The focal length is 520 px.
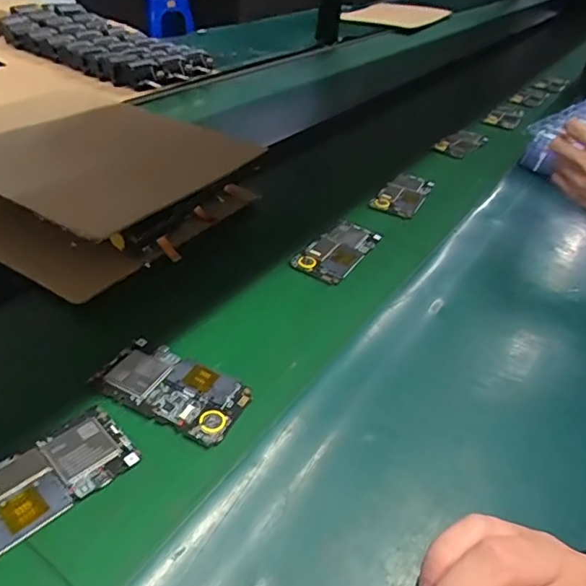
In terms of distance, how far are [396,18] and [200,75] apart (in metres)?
1.155

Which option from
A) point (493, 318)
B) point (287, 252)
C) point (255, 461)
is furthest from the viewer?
point (287, 252)

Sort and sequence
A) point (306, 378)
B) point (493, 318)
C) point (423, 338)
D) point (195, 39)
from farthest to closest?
point (195, 39), point (493, 318), point (423, 338), point (306, 378)

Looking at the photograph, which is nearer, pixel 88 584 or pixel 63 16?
pixel 88 584

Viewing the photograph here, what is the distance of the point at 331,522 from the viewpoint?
366 millimetres

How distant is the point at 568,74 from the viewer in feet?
4.726

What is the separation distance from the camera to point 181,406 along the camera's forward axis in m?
0.433

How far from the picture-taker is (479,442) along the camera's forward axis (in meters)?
0.436

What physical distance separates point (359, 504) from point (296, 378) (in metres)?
0.125

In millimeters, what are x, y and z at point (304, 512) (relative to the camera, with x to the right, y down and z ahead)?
(8, 153, 368)

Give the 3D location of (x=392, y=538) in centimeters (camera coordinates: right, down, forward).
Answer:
(6.8, 16.9, 36.1)

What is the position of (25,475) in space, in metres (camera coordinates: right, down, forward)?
(-0.187, 0.127, 0.371)

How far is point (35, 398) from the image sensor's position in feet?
2.020

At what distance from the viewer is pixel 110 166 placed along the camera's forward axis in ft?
2.590

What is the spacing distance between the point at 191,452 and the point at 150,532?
6.6 cm

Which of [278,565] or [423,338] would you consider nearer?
[278,565]

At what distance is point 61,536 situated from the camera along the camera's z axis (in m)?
0.344

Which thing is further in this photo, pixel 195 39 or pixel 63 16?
pixel 195 39

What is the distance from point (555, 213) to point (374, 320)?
0.411 meters

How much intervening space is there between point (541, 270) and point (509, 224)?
100mm

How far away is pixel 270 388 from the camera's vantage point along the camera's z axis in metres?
0.460

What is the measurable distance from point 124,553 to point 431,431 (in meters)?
0.248

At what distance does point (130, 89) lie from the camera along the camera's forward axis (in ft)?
3.285
